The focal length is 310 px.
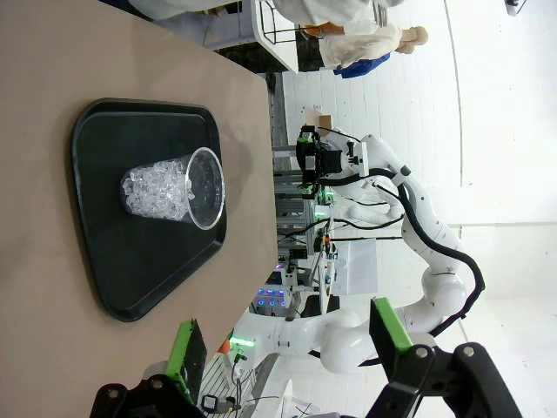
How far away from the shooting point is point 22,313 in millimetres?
208

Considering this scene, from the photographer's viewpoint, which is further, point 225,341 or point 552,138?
point 552,138

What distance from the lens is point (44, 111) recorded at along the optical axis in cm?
22.4

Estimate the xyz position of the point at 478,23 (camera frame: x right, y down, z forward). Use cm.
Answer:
(227.1, -240.9, 266.9)

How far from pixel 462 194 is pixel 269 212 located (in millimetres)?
3208

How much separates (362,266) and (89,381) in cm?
243.5

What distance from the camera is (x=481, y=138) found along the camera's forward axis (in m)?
3.077

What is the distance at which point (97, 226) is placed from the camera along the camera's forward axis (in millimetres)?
309

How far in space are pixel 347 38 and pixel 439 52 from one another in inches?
73.43

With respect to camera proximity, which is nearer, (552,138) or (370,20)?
(370,20)

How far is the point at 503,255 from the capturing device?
328.6cm

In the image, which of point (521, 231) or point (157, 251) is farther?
point (521, 231)

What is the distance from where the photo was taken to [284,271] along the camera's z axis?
2.826m

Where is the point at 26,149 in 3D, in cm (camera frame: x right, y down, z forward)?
(-24.0, -7.1, 21.1)

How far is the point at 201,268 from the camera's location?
550 millimetres

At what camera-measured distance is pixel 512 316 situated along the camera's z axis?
2856 millimetres

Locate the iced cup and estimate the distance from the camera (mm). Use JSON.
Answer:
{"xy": [175, 188], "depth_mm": 316}

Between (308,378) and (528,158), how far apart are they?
3539 mm
